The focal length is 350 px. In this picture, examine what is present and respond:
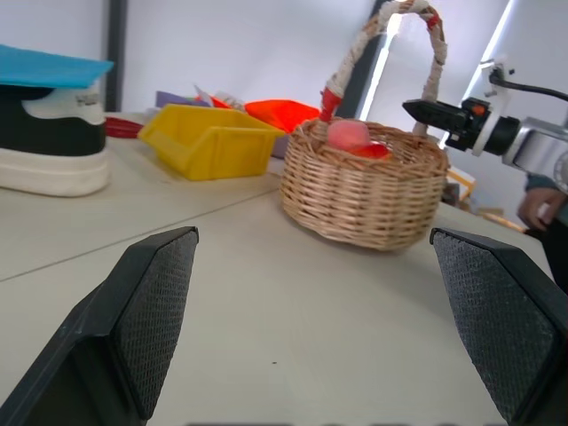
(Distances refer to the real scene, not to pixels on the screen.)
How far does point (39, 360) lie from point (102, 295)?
13 millimetres

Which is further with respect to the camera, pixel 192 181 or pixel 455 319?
pixel 192 181

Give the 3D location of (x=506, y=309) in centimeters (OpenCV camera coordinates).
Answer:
(4.4, 1.9, 6.9)

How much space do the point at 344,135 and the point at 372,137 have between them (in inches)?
3.43

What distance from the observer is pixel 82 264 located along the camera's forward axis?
0.264m

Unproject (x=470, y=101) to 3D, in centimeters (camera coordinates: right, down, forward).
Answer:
(22.4, -13.6, 42.1)

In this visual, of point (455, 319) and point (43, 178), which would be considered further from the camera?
point (43, 178)

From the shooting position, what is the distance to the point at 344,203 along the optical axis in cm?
37.5

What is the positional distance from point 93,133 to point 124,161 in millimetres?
128

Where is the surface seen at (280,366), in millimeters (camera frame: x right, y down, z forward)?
(-3, 97, 223)

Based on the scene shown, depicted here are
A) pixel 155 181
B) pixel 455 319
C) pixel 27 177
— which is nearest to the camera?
pixel 455 319

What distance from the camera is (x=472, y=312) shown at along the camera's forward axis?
8.1cm

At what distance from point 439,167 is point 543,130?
125 mm

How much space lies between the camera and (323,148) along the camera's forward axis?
0.375m

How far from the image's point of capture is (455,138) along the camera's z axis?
43.0 centimetres

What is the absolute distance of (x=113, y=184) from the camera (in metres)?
0.403

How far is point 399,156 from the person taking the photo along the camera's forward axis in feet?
1.514

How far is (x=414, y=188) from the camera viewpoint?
365 millimetres

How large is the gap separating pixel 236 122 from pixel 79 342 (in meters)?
0.581

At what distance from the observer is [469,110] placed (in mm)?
416

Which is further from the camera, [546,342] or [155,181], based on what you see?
[155,181]

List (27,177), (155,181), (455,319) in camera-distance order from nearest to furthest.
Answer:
1. (455,319)
2. (27,177)
3. (155,181)

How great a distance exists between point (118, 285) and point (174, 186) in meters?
0.394
